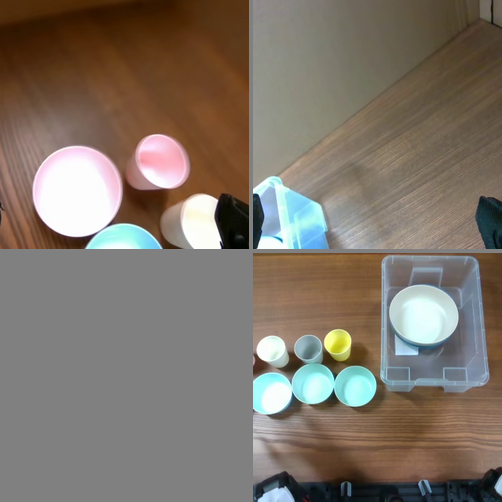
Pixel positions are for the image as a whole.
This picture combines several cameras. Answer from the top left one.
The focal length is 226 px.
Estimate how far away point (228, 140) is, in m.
0.477
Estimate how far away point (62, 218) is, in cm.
31.9
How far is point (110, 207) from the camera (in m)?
0.332
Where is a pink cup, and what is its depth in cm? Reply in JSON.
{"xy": [160, 161], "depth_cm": 36.5}
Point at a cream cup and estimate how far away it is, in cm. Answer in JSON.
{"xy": [192, 220], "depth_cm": 28.9}
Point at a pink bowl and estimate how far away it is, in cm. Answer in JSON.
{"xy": [77, 189], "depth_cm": 34.4}
